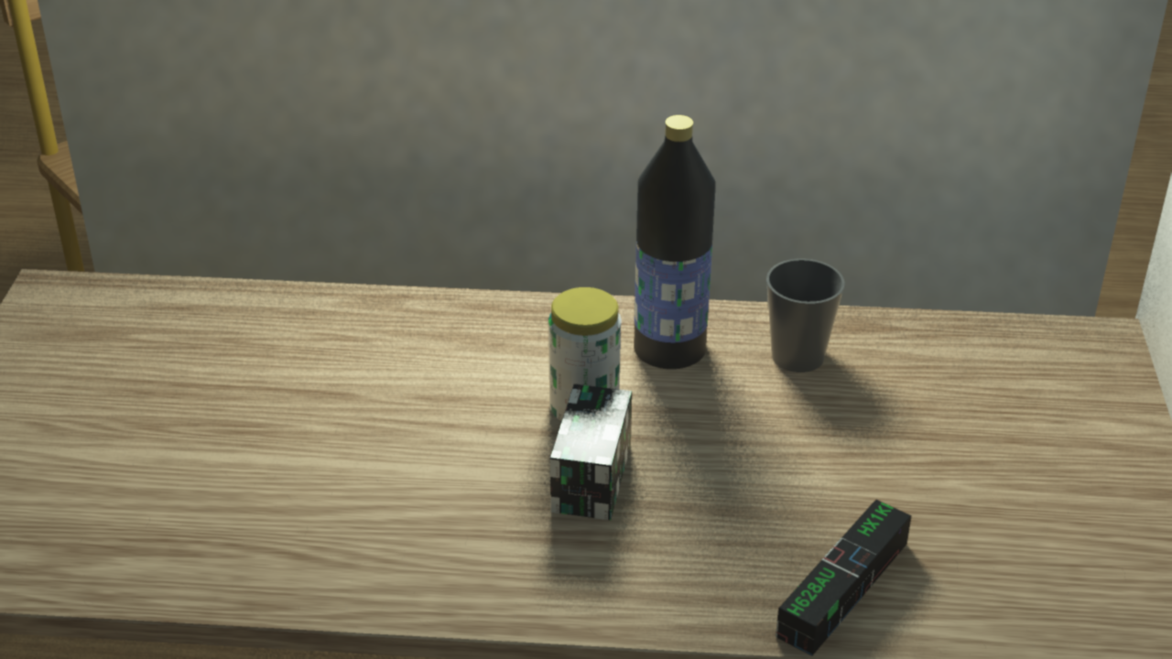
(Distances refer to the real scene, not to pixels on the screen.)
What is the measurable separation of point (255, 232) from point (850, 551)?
108.5 cm

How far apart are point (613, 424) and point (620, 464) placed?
4.8 cm

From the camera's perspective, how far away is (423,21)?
2167 mm

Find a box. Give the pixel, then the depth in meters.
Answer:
(591, 452), 1.744 meters

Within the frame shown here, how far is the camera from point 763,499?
5.916 ft

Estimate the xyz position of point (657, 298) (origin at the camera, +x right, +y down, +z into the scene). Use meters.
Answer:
(0.083, -0.035, 1.928)

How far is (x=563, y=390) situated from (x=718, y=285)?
1.877 feet

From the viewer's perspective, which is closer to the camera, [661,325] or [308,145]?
[661,325]

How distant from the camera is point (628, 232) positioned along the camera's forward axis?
2.339 meters

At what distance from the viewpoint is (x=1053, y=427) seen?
1900 mm

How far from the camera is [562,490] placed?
1.762 m

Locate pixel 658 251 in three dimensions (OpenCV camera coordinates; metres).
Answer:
(0.082, -0.089, 1.888)

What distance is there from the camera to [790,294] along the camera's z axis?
1.994 metres

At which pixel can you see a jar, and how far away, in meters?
(582, 343), 1.820 meters

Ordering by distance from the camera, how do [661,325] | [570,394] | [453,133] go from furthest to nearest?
[453,133] > [661,325] > [570,394]

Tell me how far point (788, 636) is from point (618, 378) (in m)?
0.388

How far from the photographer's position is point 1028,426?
1.903 meters

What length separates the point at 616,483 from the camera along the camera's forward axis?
178.7 centimetres

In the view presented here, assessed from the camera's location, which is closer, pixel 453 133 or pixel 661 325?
pixel 661 325
